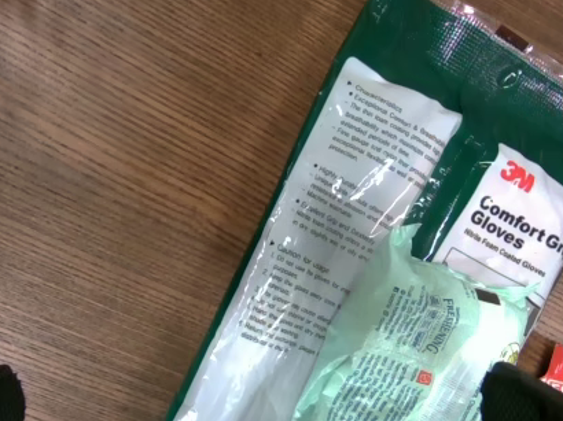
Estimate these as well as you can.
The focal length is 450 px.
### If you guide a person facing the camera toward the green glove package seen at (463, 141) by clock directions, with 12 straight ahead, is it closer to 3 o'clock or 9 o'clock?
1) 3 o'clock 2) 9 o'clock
2)

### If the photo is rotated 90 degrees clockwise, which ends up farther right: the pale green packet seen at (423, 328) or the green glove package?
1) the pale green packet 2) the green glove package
2)

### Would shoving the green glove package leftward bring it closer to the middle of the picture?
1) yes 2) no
1)

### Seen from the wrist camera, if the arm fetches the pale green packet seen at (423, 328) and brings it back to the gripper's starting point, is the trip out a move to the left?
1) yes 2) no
2)

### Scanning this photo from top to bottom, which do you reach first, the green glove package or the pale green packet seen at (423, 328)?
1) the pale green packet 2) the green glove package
2)

